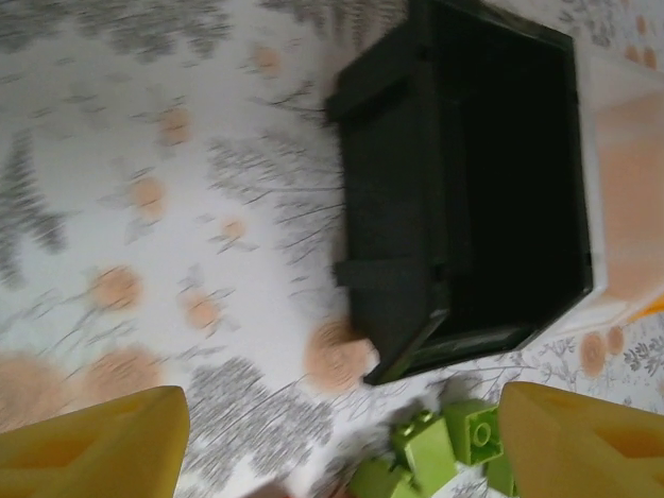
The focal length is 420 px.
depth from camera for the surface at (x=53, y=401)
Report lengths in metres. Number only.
0.163

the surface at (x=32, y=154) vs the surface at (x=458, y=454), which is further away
surface at (x=458, y=454)

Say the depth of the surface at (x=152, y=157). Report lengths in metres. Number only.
0.187

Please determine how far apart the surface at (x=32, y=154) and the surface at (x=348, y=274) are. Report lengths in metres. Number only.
0.146

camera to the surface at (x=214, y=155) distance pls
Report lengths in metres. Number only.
0.201

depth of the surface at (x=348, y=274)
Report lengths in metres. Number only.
0.213

